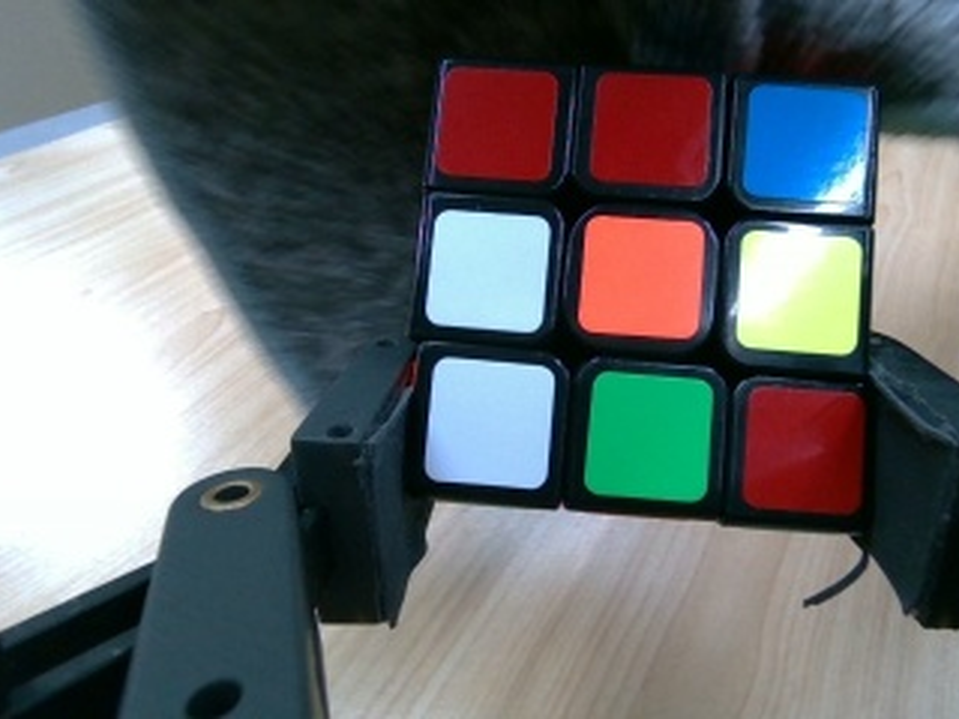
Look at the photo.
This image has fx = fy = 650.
Q: What would you say the width of the colour cube is? (Unit: inches)
A: 2.4
